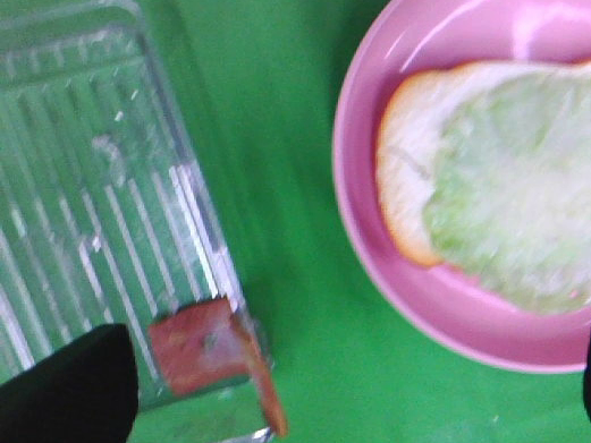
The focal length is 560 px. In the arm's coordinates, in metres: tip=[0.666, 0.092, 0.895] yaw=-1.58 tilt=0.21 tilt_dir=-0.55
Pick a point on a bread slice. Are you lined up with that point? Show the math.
Bread slice: at (429, 95)
Going straight down, the gripper lands at: (320, 218)
Offset right in the picture ≈ 0.046 m
Offset up in the picture ≈ 0.059 m
Picture right, in the arm's axes = (cos(yaw), sin(yaw)) = (cos(-1.58), sin(-1.58)) = (-0.009, -1.000)
Picture up, in the arm's axes = (-sin(yaw), cos(yaw)) = (1.000, -0.009)
Move = offset right × picture right + offset up × picture up = 0.046 × (-0.009, -1.000) + 0.059 × (1.000, -0.009) = (0.059, -0.047) m
Goal = tip + move = (0.666, 0.092) + (0.059, -0.047) = (0.725, 0.045) m
Distance to move = √(0.059² + (-0.047)²) = 0.075 m
Lined up (within 0.02 m)? 0.075 ≥ 0.02, so no
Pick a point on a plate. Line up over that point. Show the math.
Plate: at (459, 14)
Going straight down, the gripper lands at: (320, 218)
Offset right in the picture ≈ 0.062 m
Offset up in the picture ≈ 0.096 m
Picture right, in the arm's axes = (cos(yaw), sin(yaw)) = (cos(-1.58), sin(-1.58)) = (-0.009, -1.000)
Picture up, in the arm's axes = (-sin(yaw), cos(yaw)) = (1.000, -0.009)
Move = offset right × picture right + offset up × picture up = 0.062 × (-0.009, -1.000) + 0.096 × (1.000, -0.009) = (0.095, -0.063) m
Goal = tip + move = (0.666, 0.092) + (0.095, -0.063) = (0.761, 0.029) m
Distance to move = √(0.095² + (-0.063)²) = 0.114 m
Lined up before the move (within 0.02 m)? 0.114 ≥ 0.02, so no
